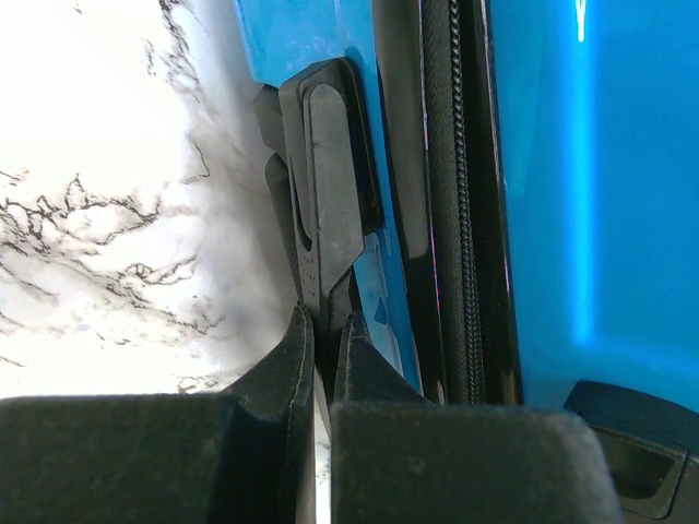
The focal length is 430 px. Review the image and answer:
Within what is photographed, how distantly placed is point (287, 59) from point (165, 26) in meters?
0.056

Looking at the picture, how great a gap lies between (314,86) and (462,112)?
37mm

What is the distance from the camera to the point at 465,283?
107 millimetres

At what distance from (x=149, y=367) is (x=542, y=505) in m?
0.180

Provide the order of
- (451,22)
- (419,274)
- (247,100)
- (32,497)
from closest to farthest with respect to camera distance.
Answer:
(32,497)
(451,22)
(419,274)
(247,100)

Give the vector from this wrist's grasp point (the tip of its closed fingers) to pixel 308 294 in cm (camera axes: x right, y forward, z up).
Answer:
(-0.6, -2.4, 1.1)

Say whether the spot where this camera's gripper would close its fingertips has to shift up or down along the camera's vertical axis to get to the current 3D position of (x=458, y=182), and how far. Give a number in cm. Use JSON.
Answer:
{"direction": "up", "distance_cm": 3.8}

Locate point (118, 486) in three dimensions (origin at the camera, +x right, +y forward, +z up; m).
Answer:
(-0.016, 0.030, -0.015)

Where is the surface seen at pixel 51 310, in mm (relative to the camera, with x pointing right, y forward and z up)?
(-107, 150, -15)

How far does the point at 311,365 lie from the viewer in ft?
0.320

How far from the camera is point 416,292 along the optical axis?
11.3cm

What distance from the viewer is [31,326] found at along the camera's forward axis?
14.7 cm

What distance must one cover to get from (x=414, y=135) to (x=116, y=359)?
14.5 cm

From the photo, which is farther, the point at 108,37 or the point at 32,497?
the point at 108,37

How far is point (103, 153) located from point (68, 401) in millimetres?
144

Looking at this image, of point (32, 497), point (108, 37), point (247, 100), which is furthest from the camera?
point (247, 100)

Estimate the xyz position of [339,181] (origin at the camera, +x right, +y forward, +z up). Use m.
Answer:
(-0.003, 0.112, 0.022)

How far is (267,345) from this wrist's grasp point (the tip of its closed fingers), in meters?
0.078

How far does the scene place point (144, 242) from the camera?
0.546 feet

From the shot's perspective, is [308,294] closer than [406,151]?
No

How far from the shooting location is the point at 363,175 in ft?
0.385

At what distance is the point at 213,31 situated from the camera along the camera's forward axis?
166 millimetres

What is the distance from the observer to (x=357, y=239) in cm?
11.8

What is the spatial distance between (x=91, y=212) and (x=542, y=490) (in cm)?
16.6

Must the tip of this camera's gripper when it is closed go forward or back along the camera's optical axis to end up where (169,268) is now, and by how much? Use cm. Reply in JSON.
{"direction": "forward", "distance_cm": 2.6}

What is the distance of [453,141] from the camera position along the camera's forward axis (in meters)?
0.096
